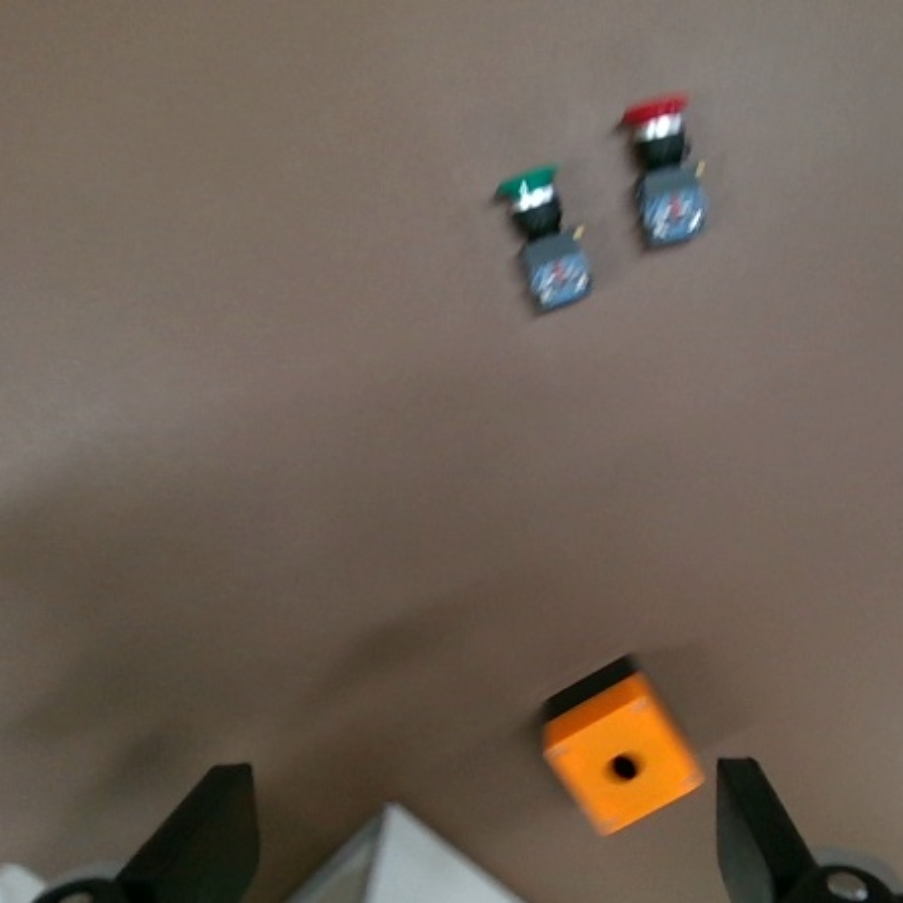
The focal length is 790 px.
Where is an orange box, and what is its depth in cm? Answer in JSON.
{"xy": [618, 750], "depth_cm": 50.5}
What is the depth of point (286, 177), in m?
0.475
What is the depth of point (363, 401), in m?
0.510
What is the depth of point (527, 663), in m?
0.558
